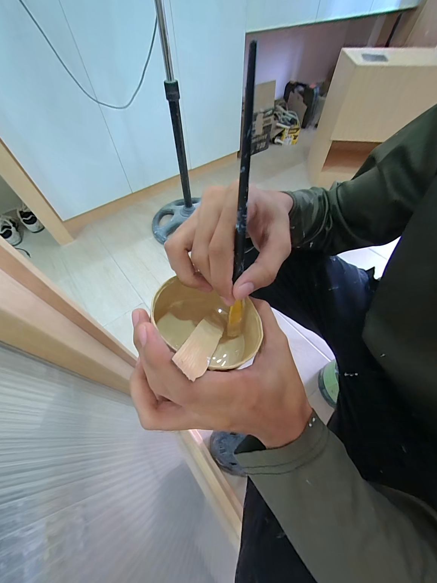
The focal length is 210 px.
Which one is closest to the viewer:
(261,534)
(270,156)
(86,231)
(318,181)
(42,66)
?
(261,534)

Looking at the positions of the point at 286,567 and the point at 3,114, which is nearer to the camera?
the point at 286,567

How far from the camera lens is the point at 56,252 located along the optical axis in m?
1.01

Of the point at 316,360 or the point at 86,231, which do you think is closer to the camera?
the point at 316,360

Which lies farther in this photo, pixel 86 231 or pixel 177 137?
pixel 86 231

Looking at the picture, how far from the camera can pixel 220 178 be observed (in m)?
1.42

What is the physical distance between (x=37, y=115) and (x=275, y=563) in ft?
4.31

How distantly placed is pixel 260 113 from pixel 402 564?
172.6cm

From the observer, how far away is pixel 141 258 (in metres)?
0.99

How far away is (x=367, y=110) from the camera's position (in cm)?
91.6

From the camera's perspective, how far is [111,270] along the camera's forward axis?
95.8 cm

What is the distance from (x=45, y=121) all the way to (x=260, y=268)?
1.16 metres

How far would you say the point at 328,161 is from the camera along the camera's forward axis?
3.924 ft

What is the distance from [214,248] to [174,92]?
2.784 feet

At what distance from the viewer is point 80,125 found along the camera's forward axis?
0.85 m

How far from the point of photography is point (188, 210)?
1.05 m

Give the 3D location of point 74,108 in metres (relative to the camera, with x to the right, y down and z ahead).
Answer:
(-0.528, -0.671, 0.785)

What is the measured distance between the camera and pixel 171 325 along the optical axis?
0.19 m

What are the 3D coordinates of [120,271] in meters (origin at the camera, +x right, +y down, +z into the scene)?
(-0.437, -0.088, 0.956)

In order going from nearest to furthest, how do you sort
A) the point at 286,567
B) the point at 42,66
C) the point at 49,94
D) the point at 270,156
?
the point at 286,567
the point at 42,66
the point at 49,94
the point at 270,156

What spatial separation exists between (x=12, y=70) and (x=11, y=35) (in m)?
0.10

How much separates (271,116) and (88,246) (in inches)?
54.01

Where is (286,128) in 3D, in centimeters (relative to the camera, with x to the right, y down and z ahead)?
(46.9, -111.2, 146.9)
